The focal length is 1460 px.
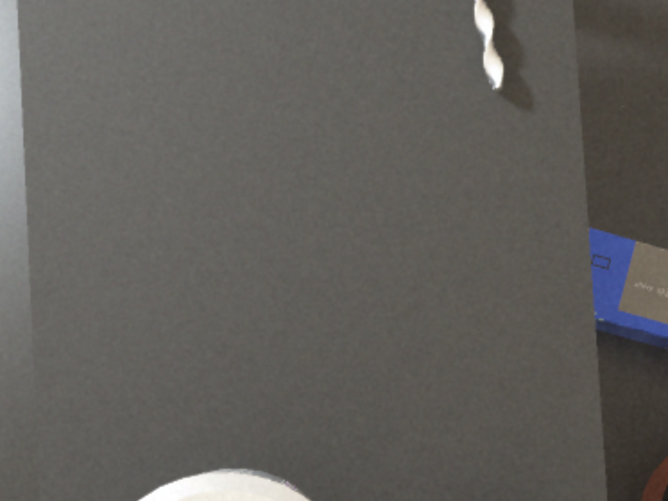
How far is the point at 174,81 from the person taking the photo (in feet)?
1.552

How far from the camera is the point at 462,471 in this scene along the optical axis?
1.507ft

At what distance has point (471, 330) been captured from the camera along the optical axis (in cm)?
46.6

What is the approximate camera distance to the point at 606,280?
73.5 centimetres

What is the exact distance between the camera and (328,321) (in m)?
0.464
